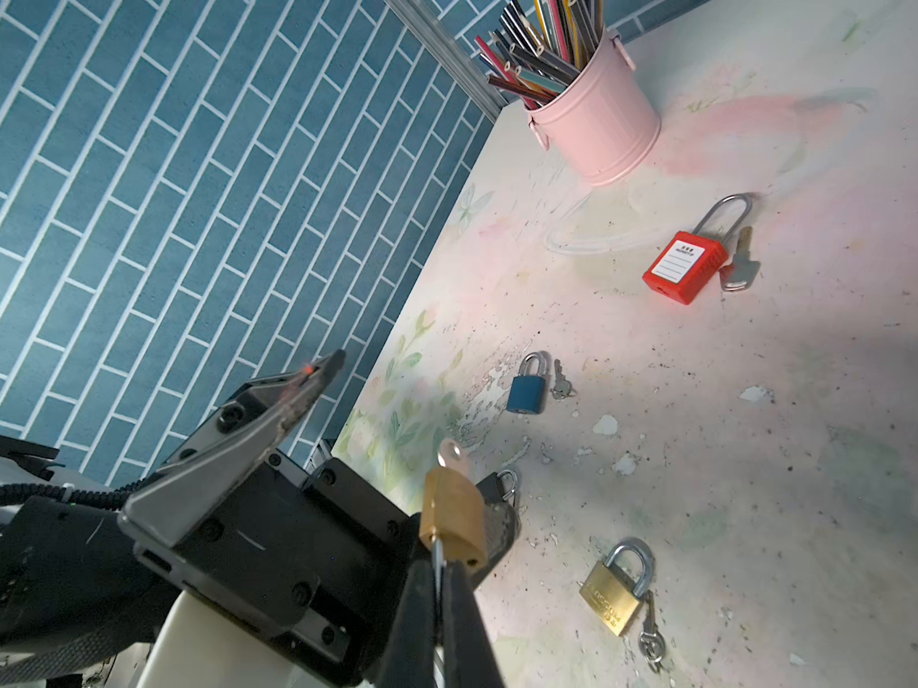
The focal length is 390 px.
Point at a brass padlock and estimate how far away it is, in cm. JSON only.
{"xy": [614, 595], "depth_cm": 26.2}
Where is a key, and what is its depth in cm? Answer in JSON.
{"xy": [652, 643], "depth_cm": 24.3}
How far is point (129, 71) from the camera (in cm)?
54.1
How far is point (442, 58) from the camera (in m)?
0.733
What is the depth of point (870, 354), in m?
0.219
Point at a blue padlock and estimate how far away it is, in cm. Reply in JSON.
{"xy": [525, 393], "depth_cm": 39.3}
